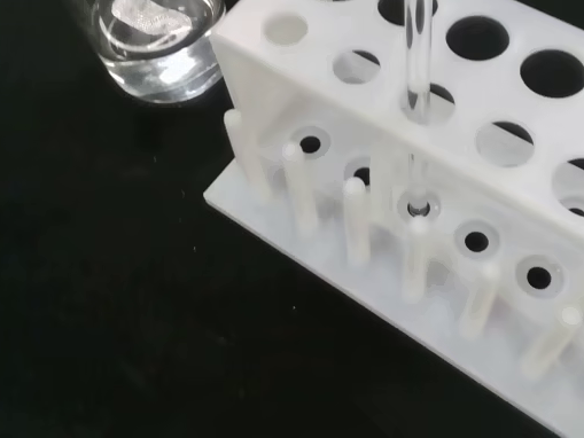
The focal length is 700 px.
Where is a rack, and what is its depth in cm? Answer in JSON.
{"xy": [483, 174], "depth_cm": 21.5}
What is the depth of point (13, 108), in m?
0.349
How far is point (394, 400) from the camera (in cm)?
27.0
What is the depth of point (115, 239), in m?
0.311
